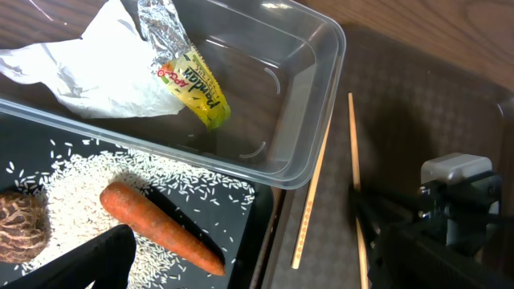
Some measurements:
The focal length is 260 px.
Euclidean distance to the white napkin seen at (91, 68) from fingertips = 9 in
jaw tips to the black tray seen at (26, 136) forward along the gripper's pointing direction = 5 in
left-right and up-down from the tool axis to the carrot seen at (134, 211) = left 4 in, down 3 in
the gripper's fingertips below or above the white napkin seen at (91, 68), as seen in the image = below
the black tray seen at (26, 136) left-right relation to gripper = left
